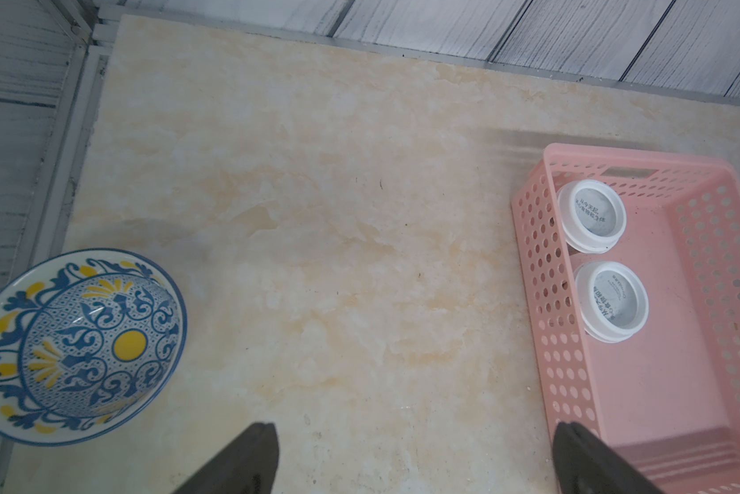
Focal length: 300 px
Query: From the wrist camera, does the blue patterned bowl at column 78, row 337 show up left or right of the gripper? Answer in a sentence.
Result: The blue patterned bowl is positioned to the gripper's left.
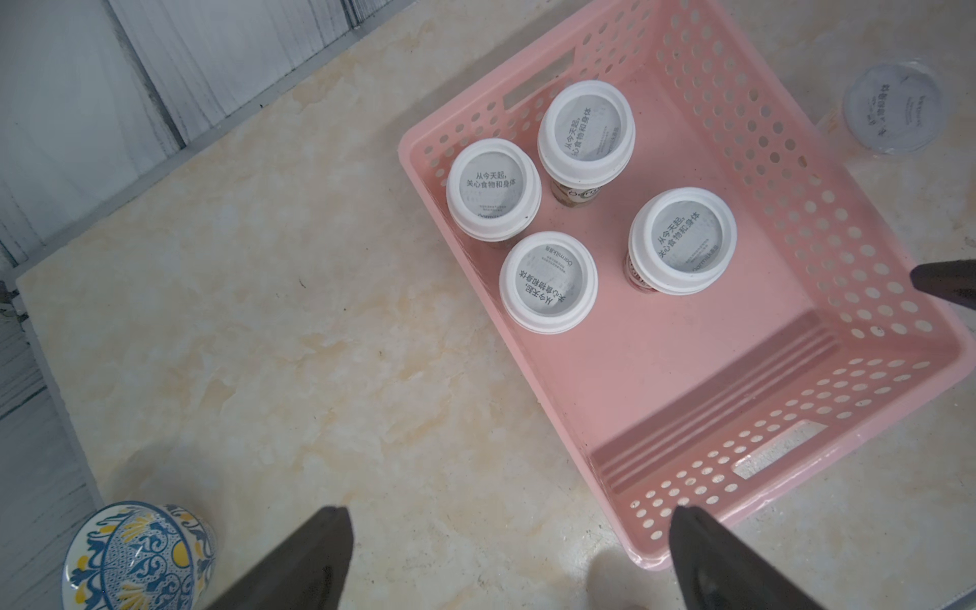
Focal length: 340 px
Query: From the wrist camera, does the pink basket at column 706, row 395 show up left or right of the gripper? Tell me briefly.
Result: The pink basket is positioned to the gripper's right.
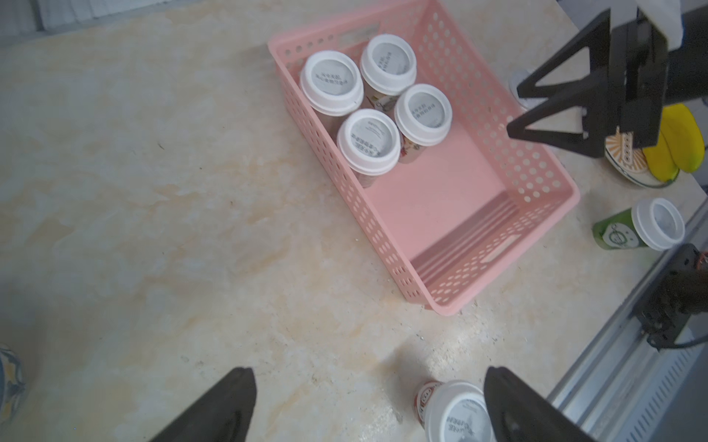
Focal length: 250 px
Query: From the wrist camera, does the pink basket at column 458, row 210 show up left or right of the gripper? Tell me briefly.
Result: The pink basket is positioned to the gripper's right.
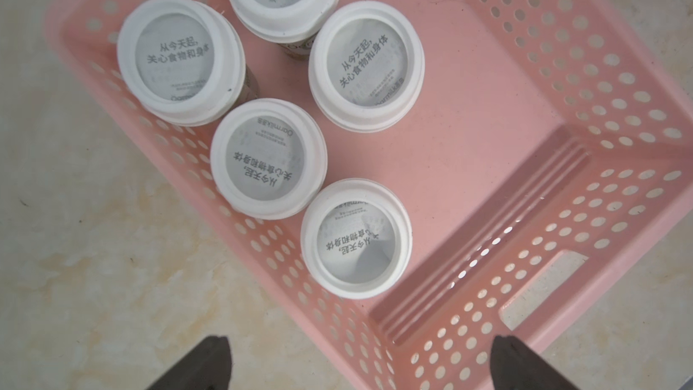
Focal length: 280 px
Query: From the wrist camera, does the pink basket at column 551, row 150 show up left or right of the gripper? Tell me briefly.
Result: The pink basket is positioned to the gripper's right.
